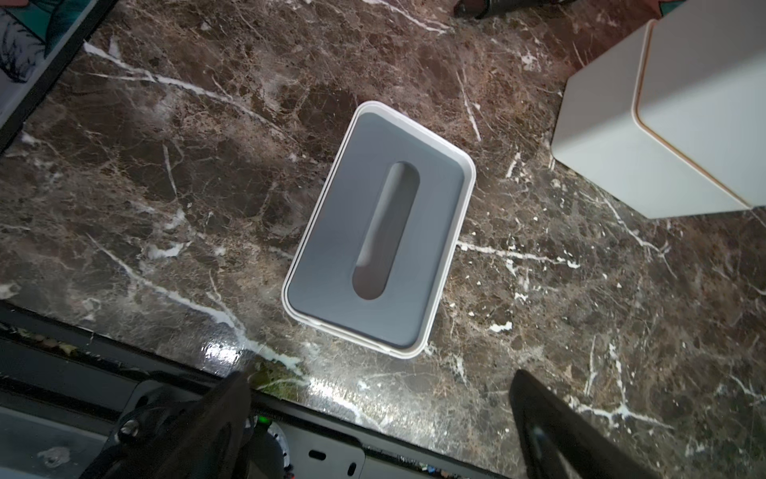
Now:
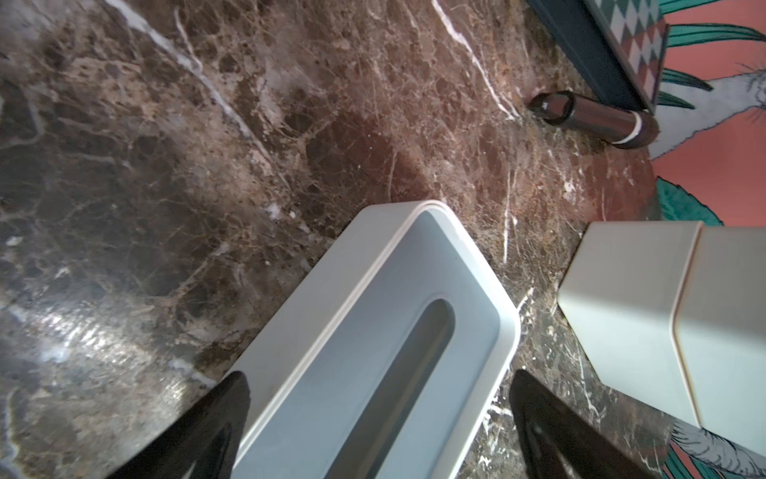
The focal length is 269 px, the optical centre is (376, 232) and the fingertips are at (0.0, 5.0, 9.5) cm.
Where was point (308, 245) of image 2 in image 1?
[319, 170]
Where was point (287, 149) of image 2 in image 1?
[288, 121]
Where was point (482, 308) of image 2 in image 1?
[441, 161]
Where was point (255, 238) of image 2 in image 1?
[288, 175]
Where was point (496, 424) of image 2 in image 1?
[522, 266]
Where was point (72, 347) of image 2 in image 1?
[225, 247]
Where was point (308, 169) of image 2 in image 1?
[303, 127]
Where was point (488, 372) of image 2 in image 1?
[458, 199]
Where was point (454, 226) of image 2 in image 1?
[388, 111]
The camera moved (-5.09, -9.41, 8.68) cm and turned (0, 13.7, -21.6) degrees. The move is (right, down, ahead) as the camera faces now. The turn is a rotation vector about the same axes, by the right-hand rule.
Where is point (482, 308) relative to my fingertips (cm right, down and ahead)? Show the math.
Match in image 1: (441, 161)
Lens distortion: small, but non-square pixels can throw off triangulation
Estimated depth: about 16.8 cm
Right of the camera: about 6.7 cm
Down from the camera: about 4.5 cm
From the fingertips = (right, down, depth) - fingertips = (6.7, 4.5, 16.8) - (0.0, 5.0, 9.5) = (6.7, -0.5, 7.3) cm
Would the fingertips close on that exact spot? no
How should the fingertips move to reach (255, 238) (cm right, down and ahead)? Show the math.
Match in image 1: (288, 175)
Lens distortion: small
Corrected for the turn = (288, 175) rotated by (0, -13.7, 21.6) degrees = (243, 125)
Parallax in y = 125 - 238 = -113 px
Pixels from centre = 125 - 232 = -107 px
Depth = (focal length * move down - pixels from centre * move ahead) / parallax = (269 * (-9.41) - (-107) * 8.68) / (-113) = (-2531.29 - (-928.76)) / (-113) = -1602.53 / (-113) = 14.2 cm
Right of the camera = (x - centre x) * depth / focal length = (255 - 376) * 14.2 / 269 = -6.4 cm
Down from the camera = (y - centre y) * depth / focal length = (238 - 232) * 14.2 / 269 = 0.3 cm
From the fingertips = (right, down, depth) - fingertips = (-6.4, 0.3, 14.2) - (0.0, 5.0, 9.5) = (-6.4, -4.7, 4.7) cm
Would the fingertips close on that exact spot? no
